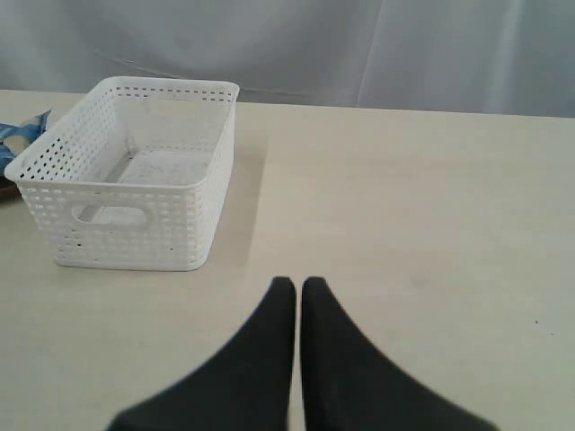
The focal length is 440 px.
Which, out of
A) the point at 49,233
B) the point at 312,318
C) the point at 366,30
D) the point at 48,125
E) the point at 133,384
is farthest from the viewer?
the point at 366,30

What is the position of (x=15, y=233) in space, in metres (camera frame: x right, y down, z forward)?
(-0.246, 0.033, 0.406)

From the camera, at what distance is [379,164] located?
53.6 cm

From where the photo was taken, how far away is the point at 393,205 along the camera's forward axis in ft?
1.528

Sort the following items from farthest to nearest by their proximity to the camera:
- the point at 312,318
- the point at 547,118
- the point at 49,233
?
the point at 547,118
the point at 49,233
the point at 312,318

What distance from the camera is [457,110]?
104.8cm

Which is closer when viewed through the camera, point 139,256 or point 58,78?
point 139,256

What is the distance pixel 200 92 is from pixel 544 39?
807 mm

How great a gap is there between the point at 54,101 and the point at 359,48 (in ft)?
2.073

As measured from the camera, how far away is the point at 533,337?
13.08 inches

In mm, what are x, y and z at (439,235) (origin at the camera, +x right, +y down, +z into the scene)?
(146, 37, 426)

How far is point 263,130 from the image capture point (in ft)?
1.967

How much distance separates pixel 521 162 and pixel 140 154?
0.466 m

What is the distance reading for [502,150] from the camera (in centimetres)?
58.0

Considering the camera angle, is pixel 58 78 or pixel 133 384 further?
pixel 58 78

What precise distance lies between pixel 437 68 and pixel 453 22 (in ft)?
0.325

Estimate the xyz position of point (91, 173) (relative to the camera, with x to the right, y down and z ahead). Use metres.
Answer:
(-0.198, -0.024, 0.450)

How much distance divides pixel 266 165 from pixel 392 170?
0.149m

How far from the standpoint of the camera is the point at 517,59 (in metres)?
0.968

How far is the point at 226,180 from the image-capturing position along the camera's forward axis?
1.532 ft

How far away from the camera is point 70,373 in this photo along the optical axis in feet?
0.966

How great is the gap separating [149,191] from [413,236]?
0.247m

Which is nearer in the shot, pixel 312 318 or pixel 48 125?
pixel 312 318
